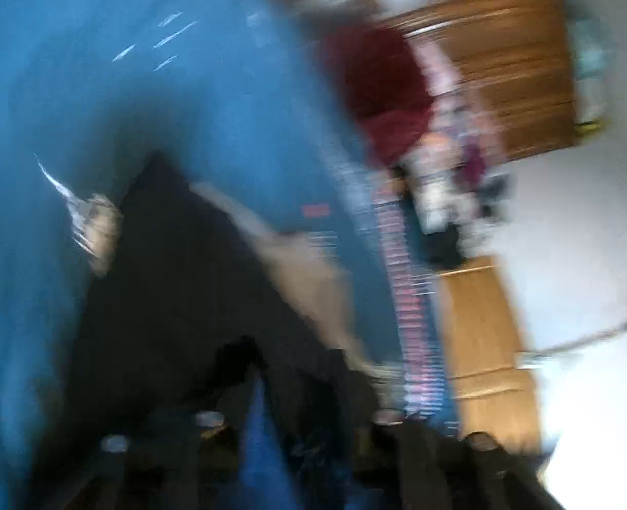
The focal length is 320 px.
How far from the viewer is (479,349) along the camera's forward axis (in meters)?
1.311

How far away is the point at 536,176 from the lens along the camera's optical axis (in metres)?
1.843

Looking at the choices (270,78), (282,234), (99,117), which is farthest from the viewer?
(270,78)

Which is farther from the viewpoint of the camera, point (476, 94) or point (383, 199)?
point (476, 94)

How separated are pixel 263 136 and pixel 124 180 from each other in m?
0.277

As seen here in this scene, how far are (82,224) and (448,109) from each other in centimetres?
196.9

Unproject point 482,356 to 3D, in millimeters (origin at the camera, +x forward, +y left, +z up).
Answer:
(1282, -800, -458)

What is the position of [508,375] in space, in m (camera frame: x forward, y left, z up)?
(1.169, -0.896, -0.526)

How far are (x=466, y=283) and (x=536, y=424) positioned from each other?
84.0cm

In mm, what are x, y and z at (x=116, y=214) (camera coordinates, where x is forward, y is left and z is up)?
(187, 135, 31)

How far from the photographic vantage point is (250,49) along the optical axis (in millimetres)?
486

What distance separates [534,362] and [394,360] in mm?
955

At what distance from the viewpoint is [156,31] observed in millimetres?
250

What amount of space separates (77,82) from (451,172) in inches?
74.52

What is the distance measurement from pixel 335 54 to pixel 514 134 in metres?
1.501

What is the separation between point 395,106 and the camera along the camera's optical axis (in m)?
1.326

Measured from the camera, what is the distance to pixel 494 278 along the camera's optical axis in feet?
5.026

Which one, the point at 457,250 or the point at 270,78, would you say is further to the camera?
the point at 457,250

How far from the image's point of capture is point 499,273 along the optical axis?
60.79 inches

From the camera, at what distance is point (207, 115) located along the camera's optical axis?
0.319 metres

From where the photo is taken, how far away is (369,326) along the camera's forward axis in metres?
0.628

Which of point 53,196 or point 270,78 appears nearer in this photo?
point 53,196

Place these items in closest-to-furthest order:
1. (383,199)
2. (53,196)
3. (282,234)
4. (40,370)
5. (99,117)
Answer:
(40,370) < (53,196) < (99,117) < (282,234) < (383,199)
